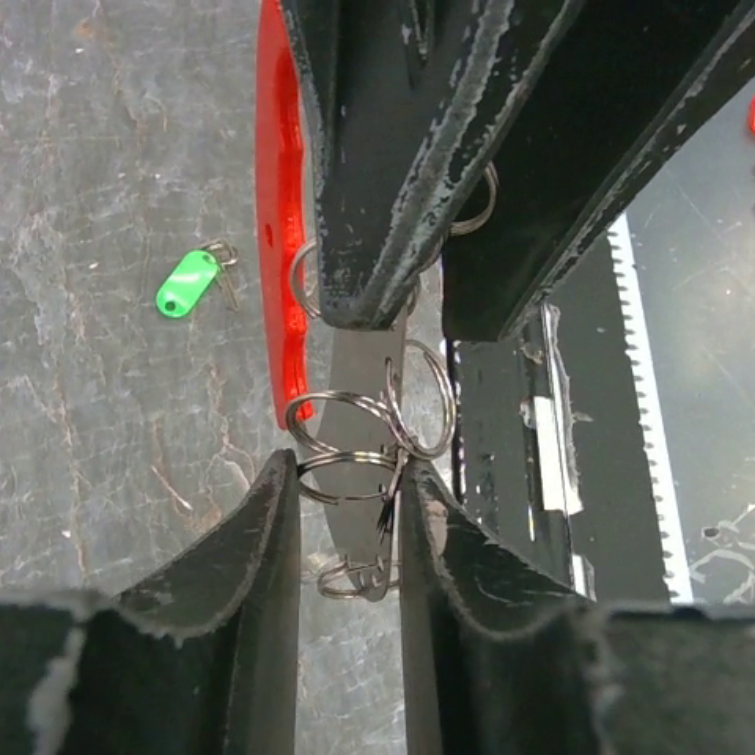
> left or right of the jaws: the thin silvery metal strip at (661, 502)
Right.
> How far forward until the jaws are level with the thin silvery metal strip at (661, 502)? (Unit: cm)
11 cm.
